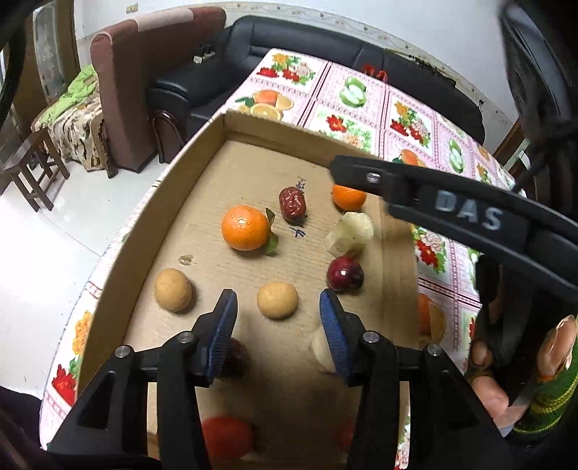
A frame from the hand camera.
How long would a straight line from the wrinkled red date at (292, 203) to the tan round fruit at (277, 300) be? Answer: 8.3 cm
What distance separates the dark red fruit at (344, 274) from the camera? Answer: 15.5 cm
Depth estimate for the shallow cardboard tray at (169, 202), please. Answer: 16.4 cm
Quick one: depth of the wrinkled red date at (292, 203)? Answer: 18.3 cm
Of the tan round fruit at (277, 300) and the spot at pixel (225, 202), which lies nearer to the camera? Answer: The tan round fruit at (277, 300)
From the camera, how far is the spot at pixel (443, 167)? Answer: 31.2 cm
